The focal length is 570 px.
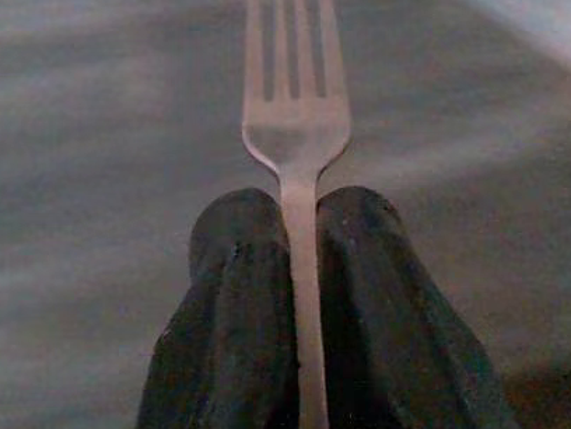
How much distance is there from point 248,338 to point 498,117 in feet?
0.660

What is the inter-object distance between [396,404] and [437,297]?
0.017 metres

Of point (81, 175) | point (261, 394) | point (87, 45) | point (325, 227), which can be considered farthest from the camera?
point (87, 45)

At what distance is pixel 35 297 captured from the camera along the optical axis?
138 mm

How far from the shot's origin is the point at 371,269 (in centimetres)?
7.4

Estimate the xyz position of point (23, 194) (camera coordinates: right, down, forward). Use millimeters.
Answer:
(-81, -6, 171)

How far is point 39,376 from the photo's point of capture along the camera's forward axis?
0.403 feet

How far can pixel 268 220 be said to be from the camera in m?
0.086

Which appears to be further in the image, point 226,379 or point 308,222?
point 308,222

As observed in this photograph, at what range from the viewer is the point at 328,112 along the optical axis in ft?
0.434

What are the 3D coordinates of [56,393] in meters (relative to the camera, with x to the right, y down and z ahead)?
(-0.049, 0.038, 0.120)

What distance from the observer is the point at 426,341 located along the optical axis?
66 millimetres

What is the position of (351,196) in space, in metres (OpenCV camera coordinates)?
(0.011, -0.003, 0.097)

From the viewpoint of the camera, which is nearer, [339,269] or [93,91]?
[339,269]

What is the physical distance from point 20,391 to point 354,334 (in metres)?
0.086

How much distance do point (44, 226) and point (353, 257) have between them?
4.43 inches

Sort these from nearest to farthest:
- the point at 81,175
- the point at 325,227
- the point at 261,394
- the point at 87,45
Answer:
the point at 261,394 < the point at 325,227 < the point at 81,175 < the point at 87,45

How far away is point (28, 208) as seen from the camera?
164 mm

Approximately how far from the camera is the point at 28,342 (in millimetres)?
129

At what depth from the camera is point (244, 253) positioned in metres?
0.076
